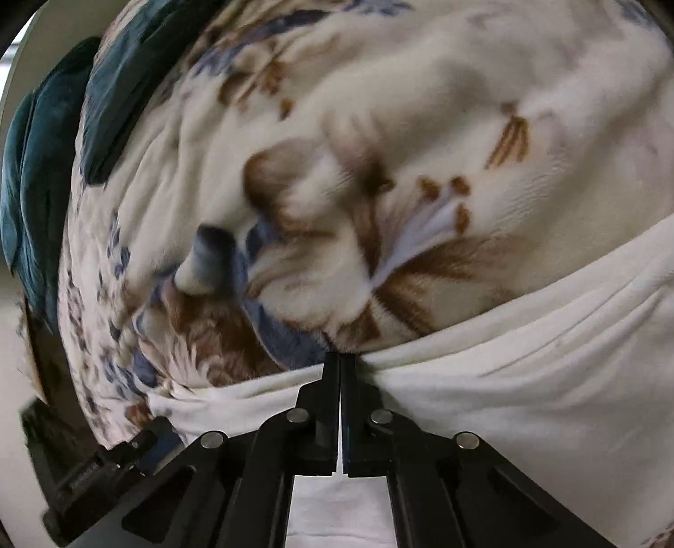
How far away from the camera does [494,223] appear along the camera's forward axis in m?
0.081

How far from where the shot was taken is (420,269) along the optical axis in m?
0.095

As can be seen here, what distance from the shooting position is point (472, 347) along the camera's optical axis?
0.294ft

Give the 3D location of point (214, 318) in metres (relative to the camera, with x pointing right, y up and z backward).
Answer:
(-0.070, -0.025, -0.145)

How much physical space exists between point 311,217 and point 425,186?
46 millimetres

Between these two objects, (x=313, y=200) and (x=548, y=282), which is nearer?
(x=548, y=282)

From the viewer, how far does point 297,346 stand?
0.404 ft

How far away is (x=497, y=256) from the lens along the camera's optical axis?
0.085 metres

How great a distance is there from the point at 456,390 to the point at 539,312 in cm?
4.2

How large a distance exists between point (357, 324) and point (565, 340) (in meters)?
0.083

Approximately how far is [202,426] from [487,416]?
7.26 inches

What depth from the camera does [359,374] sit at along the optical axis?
0.108 metres

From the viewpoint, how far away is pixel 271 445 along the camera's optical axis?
6.3 cm

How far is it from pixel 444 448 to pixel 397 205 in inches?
3.26

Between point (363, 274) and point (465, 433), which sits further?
point (363, 274)

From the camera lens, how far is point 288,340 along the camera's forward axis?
125 mm

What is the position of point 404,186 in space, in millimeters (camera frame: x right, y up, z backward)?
(25, 32, -96)

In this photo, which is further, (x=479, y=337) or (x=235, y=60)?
(x=235, y=60)

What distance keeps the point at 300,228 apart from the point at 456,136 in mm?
72

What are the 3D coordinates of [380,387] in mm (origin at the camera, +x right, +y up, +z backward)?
(17, -44, -100)

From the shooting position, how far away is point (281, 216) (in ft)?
0.380
